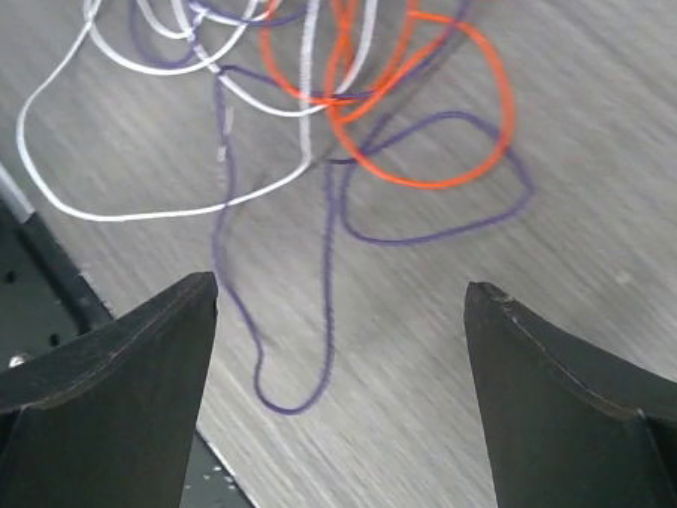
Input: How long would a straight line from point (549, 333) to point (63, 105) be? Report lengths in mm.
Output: Best guess: 263 mm.
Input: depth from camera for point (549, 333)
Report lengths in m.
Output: 0.104 m from the camera.
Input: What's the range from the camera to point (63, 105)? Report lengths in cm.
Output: I'd estimate 28.3 cm.
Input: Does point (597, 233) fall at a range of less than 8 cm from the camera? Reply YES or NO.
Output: NO
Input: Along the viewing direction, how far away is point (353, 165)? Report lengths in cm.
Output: Looks like 23.5 cm.
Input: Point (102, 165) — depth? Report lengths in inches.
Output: I'd say 10.9 in.
